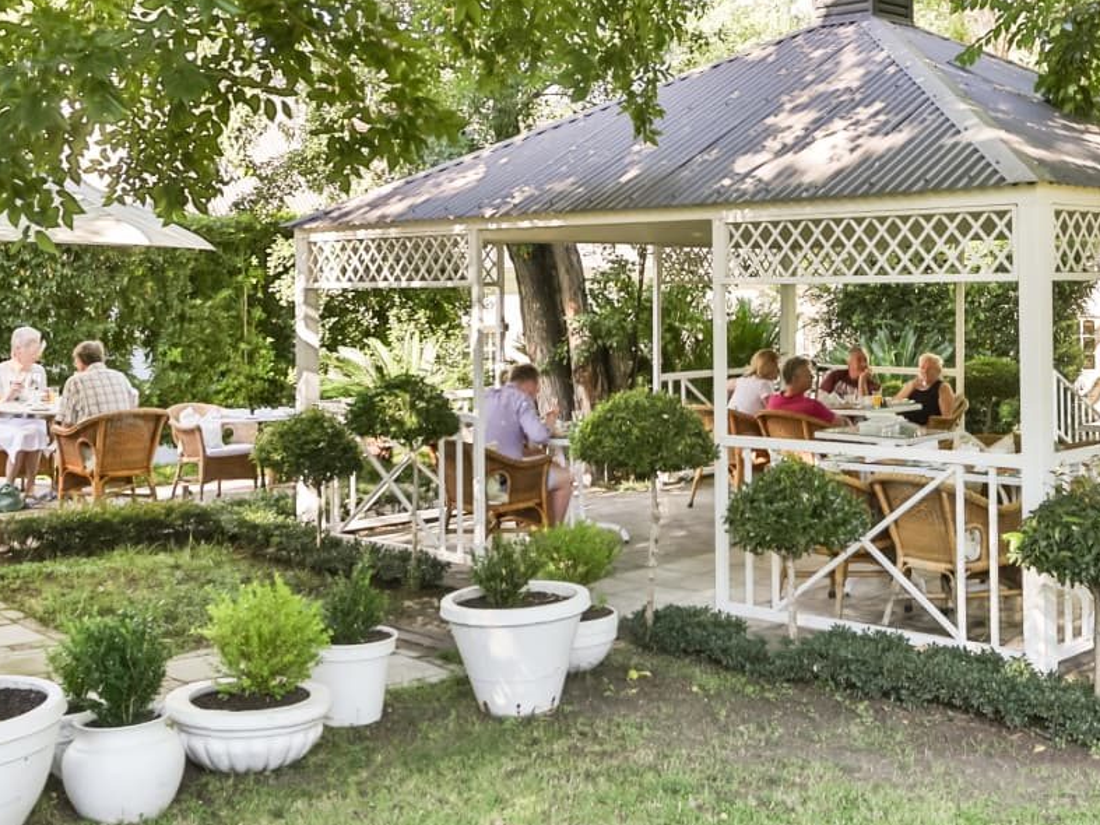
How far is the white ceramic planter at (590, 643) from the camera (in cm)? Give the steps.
Edge pixels: (603, 604), (586, 672)
Real size ≈ 36.1 cm
Size in pixels = sqrt((603 - 586)^2 + (672 - 604)^2) = 70 px
Focal length ≈ 1390 px
Distance from the camera = focal length * real size / size in pixels = 1390 * 36.1 / 70 = 716.8 cm
